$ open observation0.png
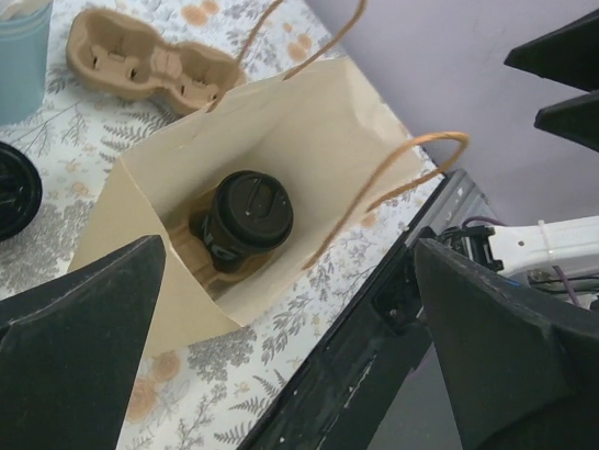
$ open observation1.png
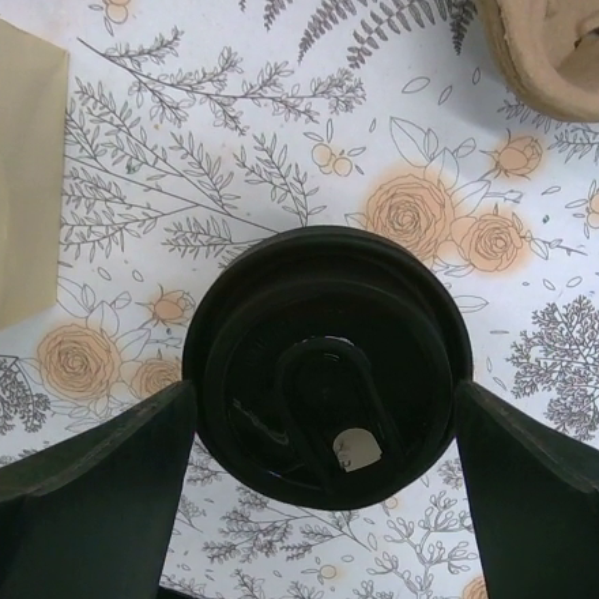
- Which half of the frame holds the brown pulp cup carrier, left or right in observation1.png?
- Right
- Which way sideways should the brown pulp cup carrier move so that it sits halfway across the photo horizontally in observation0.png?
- Right
